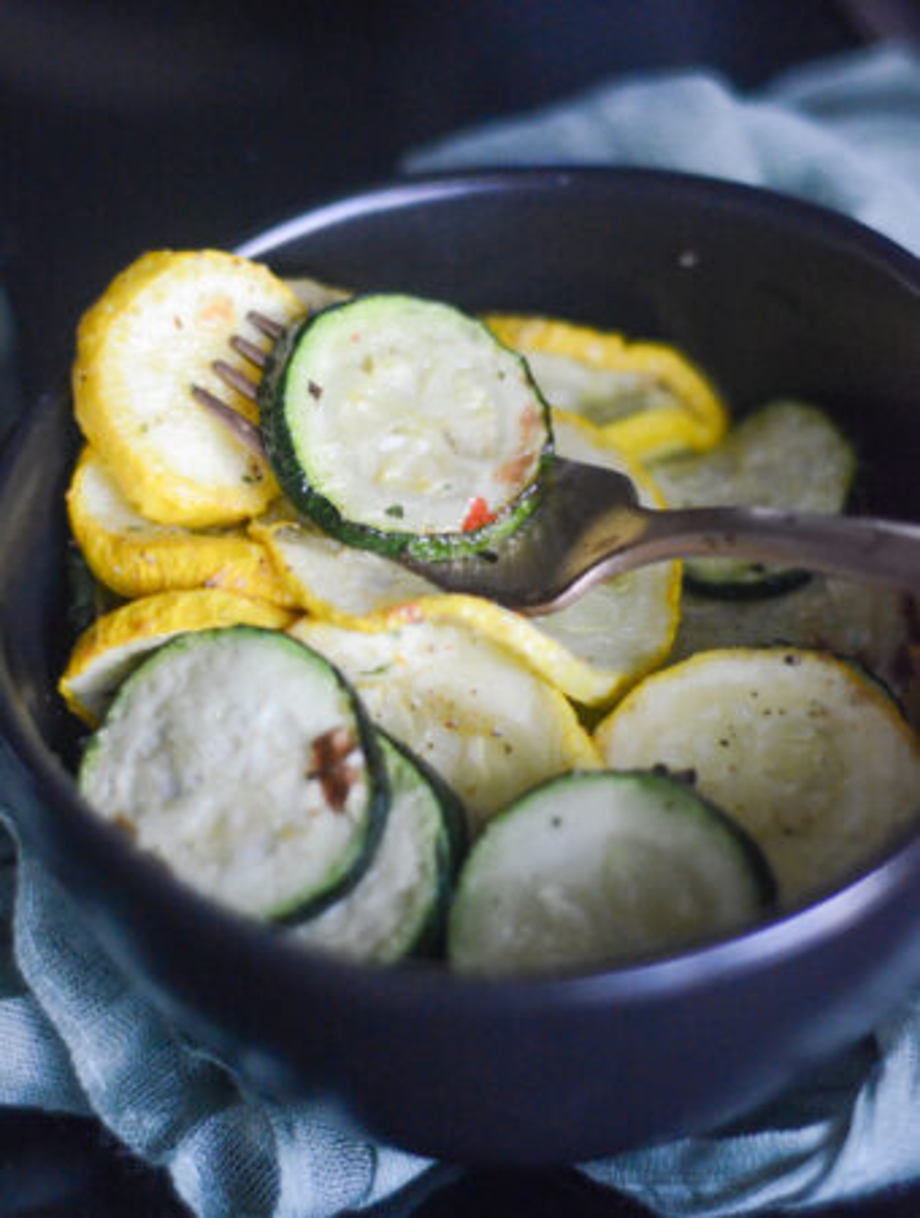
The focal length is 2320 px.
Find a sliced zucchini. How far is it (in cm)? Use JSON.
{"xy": [602, 878], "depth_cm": 31.2}
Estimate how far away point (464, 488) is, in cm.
36.0
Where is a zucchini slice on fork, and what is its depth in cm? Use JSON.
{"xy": [404, 426], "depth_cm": 36.7}
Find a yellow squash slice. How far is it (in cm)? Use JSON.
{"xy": [458, 707], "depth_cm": 35.2}
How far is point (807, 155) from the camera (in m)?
0.46
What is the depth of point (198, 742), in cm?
32.5
